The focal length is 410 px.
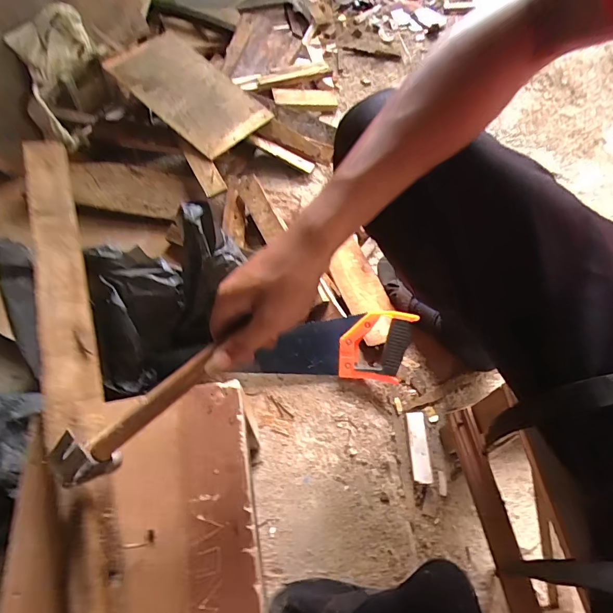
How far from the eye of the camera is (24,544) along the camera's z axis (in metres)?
0.385

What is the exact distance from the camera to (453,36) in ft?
1.058

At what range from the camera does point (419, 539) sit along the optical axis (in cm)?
59.4

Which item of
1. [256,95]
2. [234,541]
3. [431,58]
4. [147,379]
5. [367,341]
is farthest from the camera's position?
[256,95]

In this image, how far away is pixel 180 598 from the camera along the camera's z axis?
1.172 ft

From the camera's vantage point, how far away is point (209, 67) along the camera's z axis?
959mm

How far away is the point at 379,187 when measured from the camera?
32.8cm

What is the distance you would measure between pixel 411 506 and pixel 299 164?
71.5 centimetres

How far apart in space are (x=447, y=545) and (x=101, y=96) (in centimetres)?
121.3

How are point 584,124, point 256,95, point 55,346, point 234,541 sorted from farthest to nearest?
point 584,124 → point 256,95 → point 55,346 → point 234,541

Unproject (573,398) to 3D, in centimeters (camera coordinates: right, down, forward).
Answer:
(22.1, 7.6, 34.0)

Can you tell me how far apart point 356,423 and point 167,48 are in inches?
35.18

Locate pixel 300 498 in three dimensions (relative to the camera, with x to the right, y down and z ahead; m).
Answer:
(-0.009, 0.276, 0.593)

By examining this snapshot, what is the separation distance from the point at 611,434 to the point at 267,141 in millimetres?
817

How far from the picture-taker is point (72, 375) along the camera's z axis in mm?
426

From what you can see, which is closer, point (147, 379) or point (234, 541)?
point (234, 541)

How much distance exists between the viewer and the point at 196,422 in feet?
1.426

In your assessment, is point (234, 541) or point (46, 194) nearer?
point (234, 541)

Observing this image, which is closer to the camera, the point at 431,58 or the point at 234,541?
the point at 431,58

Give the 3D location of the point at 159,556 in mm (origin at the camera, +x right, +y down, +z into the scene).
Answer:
(-133, 225, 372)

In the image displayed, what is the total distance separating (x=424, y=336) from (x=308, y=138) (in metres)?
0.528

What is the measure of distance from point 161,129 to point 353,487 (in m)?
0.801

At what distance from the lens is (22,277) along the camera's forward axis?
61.4 cm
